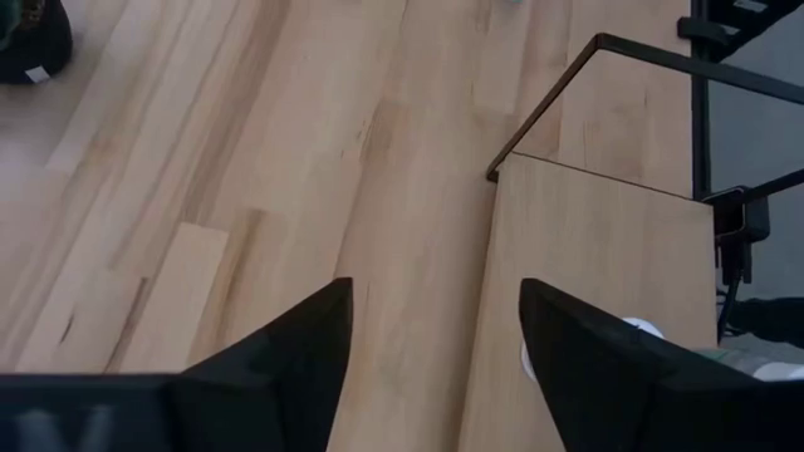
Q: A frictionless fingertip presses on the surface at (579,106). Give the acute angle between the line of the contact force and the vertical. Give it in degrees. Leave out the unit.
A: 0
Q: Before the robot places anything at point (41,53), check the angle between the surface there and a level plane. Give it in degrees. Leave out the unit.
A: 75
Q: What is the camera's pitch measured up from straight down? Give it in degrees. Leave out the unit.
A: 18
